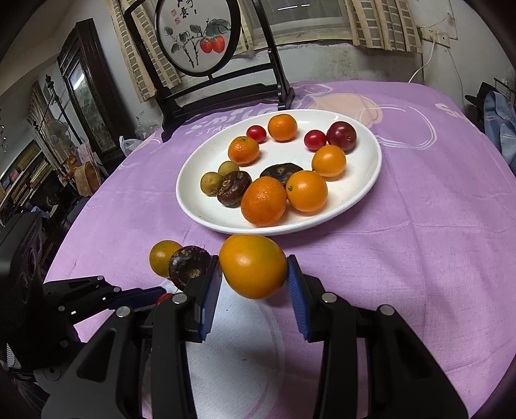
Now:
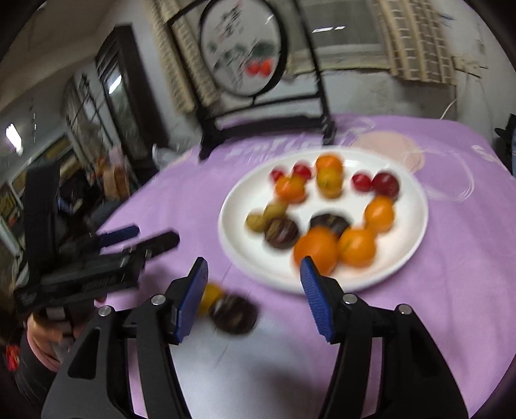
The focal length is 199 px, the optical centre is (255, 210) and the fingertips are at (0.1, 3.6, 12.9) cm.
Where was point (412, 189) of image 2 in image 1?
[365, 137]
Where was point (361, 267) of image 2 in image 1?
[312, 209]
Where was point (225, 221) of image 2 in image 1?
[181, 185]
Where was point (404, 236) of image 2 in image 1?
[358, 179]
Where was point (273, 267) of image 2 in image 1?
[227, 219]
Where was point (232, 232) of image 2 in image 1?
[189, 196]
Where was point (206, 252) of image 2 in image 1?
[168, 219]
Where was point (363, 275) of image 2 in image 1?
[314, 216]
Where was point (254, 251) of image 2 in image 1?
[210, 208]
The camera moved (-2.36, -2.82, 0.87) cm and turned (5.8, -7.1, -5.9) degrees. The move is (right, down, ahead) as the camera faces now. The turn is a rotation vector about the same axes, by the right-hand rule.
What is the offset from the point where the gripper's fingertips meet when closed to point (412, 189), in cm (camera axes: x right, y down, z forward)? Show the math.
Match in image 1: (365, 137)
Lens distortion: too large to triangulate
Estimated depth: about 18.7 cm
Right of the camera: about 19.2 cm
Down from the camera: about -2.6 cm
Offset = (right, down, depth) - fingertips = (19.2, -2.6, 18.7) - (0.1, 3.6, 12.9) = (19.1, -6.2, 5.8) cm
If I closed now, would that point be between the fingertips? no
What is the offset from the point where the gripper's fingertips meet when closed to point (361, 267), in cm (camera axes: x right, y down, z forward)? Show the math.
Match in image 1: (312, 209)
Lens distortion: too large to triangulate
Estimated depth: about 15.1 cm
Right of the camera: about 9.2 cm
Down from the camera: about 4.9 cm
Offset = (right, down, depth) - fingertips = (9.2, 4.9, 15.1) - (0.1, 3.6, 12.9) = (9.1, 1.3, 2.2) cm
If I closed now, would that point be between the fingertips? no
